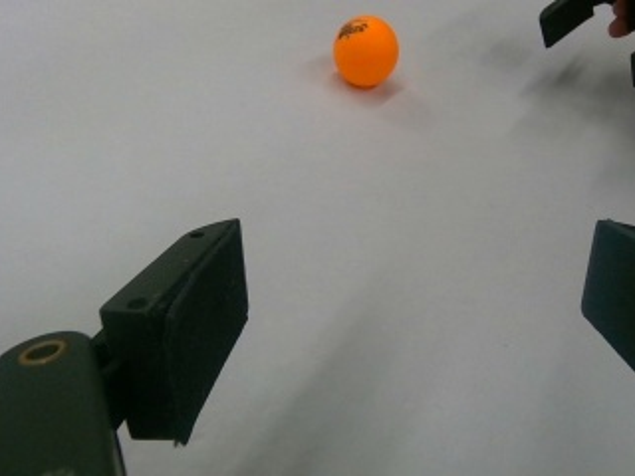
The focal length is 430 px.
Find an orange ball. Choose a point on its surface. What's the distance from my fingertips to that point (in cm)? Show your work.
Where the fingertips would meet: at (409, 245), depth: about 11.2 cm
Orange ball: at (366, 50), depth: about 24.6 cm
Ahead = object depth - fingertip depth = 24.6 - 11.2 = 13.4 cm
Right of the fingertips: about -1.3 cm
Down from the fingertips: about -10.9 cm
Distance = sqrt(ahead^2 + right^2 + down^2) = sqrt(13.4^2 + (-1.3)^2 + (-10.9)^2) = 17.3 cm
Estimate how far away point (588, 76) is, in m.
0.341
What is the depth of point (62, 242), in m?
0.168
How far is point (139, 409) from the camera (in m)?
0.069
